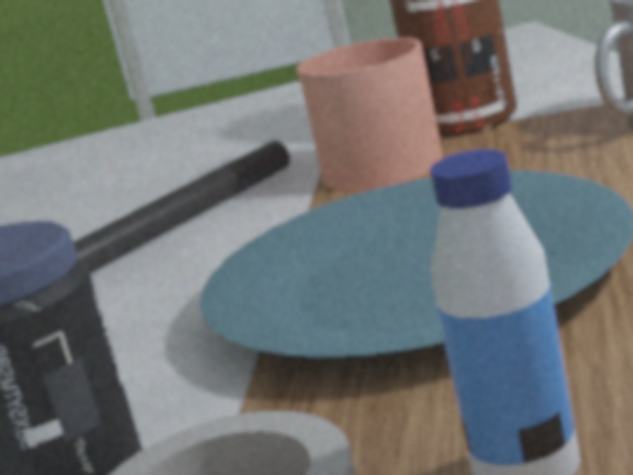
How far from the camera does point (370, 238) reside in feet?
2.627

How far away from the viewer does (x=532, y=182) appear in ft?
2.615

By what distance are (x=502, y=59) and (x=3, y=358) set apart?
1.777 ft

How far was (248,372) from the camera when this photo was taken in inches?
26.63

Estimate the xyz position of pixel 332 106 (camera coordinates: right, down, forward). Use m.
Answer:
(0.012, -0.092, 0.893)

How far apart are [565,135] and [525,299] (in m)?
0.469

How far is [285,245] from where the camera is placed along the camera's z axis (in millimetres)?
798

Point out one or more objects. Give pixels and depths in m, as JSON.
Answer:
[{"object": "mug", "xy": [370, 114], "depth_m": 0.887}, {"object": "jar", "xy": [455, 31], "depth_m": 0.945}]

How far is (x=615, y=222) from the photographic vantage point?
0.704 m

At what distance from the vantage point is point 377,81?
2.886 feet

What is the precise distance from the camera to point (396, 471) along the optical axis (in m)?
0.548

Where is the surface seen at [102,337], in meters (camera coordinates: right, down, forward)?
(-0.093, 0.043, 0.573)

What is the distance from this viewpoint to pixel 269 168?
975 millimetres
